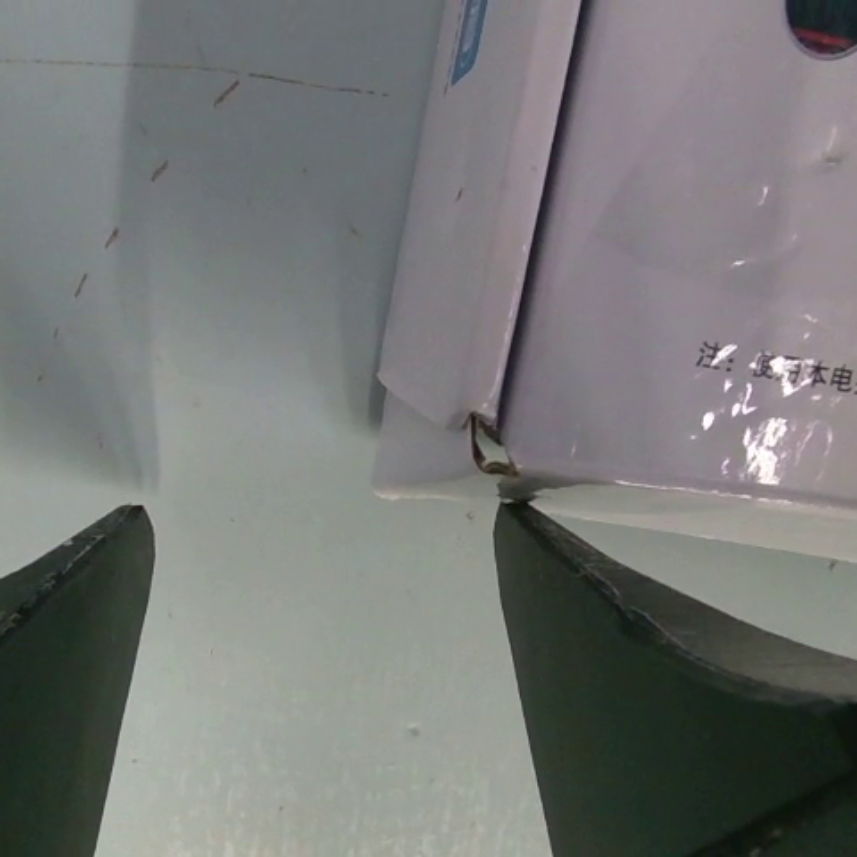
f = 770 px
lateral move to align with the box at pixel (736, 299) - right: 2.2 inches
